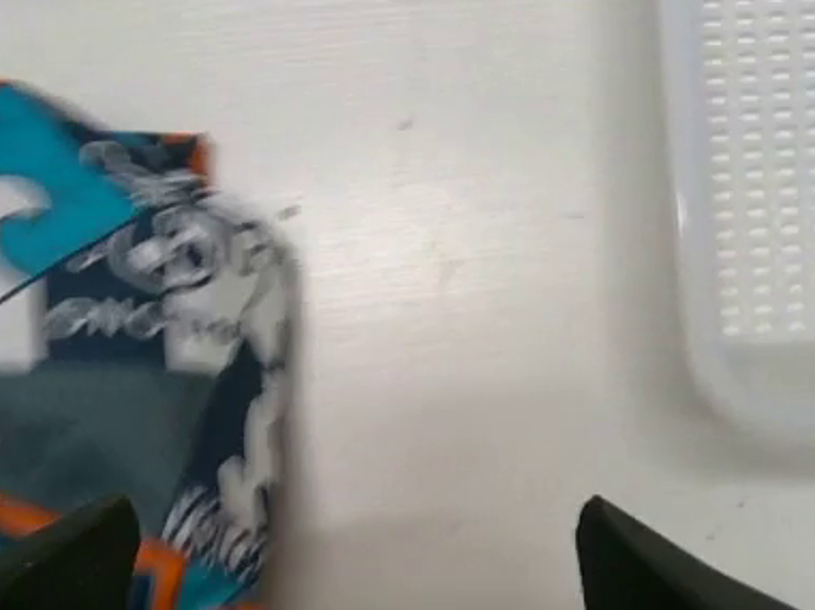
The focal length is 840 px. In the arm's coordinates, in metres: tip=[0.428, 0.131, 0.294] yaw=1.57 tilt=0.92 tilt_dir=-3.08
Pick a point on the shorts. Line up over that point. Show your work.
Shorts: pixel (67, 405)
Where the gripper would land: (422, 468)
Offset right in the picture ≈ -0.163 m
Offset up in the picture ≈ 0.029 m
Picture right, in the arm's axes = (cos(yaw), sin(yaw)) = (cos(1.57), sin(1.57)) = (0.001, 1.000)
Picture up, in the arm's axes = (-sin(yaw), cos(yaw)) = (-1.000, 0.001)
Move = offset right × picture right + offset up × picture up = -0.163 × (0.001, 1.000) + 0.029 × (-1.000, 0.001) = (-0.029, -0.163) m
Goal = tip + move = (0.428, 0.131) + (-0.029, -0.163) = (0.399, -0.032) m
Length of the move = √((-0.029)² + (-0.163)²) = 0.166 m
Lined up before the move (within 0.02 m)? 0.166 ≥ 0.02, so no
